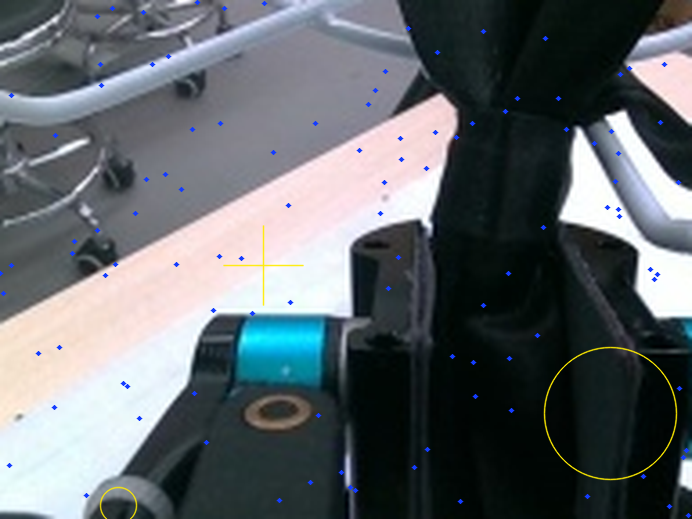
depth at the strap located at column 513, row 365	90 mm
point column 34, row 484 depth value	296 mm
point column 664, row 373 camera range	74 mm
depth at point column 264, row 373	88 mm
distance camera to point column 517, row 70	90 mm
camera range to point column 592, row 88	91 mm
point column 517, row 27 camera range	89 mm
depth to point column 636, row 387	74 mm
